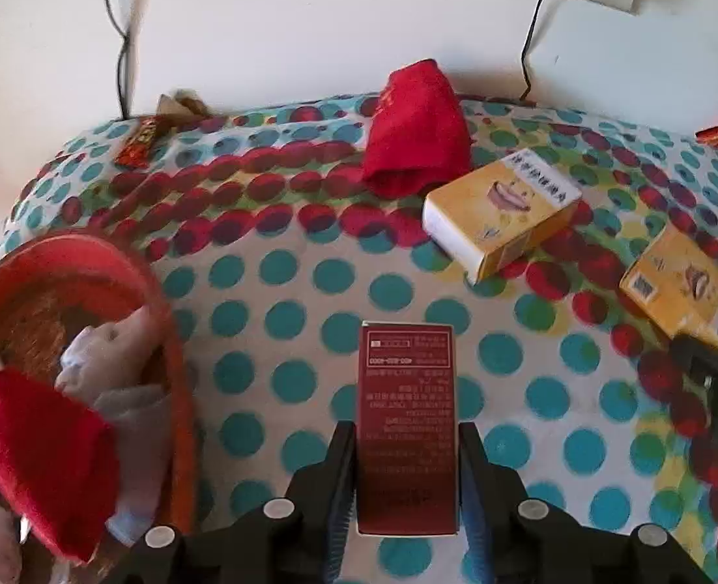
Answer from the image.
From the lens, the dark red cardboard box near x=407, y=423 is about 100 mm away.
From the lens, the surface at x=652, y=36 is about 219 mm away.
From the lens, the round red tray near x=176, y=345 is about 173 mm away.
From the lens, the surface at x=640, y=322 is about 193 mm away.
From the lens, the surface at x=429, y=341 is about 108 mm away.
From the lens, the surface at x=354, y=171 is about 272 mm away.
